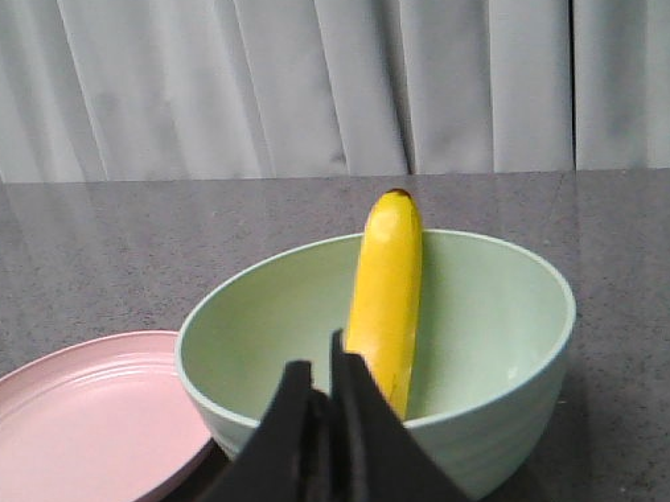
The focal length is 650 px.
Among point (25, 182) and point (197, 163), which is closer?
point (197, 163)

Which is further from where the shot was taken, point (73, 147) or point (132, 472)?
point (73, 147)

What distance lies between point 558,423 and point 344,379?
319 mm

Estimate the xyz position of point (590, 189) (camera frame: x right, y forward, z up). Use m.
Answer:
(0.271, 0.704, 0.066)

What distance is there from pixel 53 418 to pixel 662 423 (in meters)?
0.387

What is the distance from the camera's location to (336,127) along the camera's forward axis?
853 millimetres

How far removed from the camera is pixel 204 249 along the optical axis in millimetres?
720

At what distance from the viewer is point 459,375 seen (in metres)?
0.405

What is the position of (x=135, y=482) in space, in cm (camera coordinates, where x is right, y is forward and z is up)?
(-11.6, 38.3, -13.5)

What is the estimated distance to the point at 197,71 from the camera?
908 mm

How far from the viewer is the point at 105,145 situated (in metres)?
1.035

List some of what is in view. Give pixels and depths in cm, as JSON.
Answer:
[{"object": "bowl", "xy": [490, 324], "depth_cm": 39.7}]

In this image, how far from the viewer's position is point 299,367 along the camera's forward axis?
11.0 cm

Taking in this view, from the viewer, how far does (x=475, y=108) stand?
0.784m

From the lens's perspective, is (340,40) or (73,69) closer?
(340,40)

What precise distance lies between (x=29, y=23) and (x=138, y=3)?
215 millimetres

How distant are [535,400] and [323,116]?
633mm

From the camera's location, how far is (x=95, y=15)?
92.8 cm
